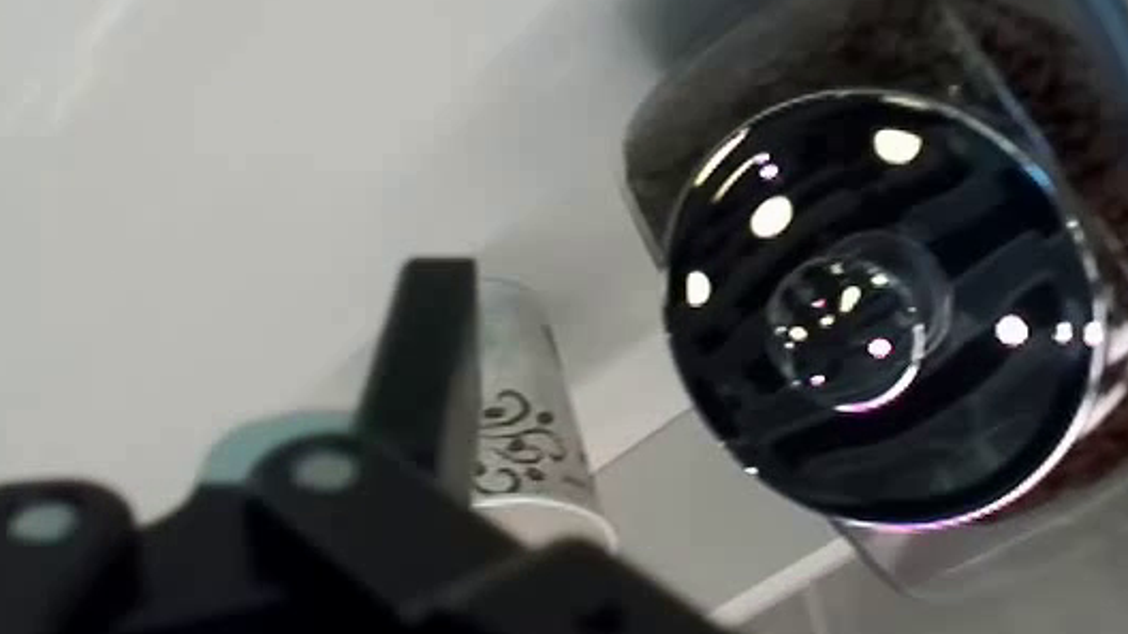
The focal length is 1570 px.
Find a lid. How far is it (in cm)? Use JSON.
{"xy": [876, 257], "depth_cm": 42.7}
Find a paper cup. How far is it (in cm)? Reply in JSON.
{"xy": [535, 481], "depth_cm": 57.9}
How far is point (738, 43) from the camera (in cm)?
49.3
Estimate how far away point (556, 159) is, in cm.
60.4
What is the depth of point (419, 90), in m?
0.567
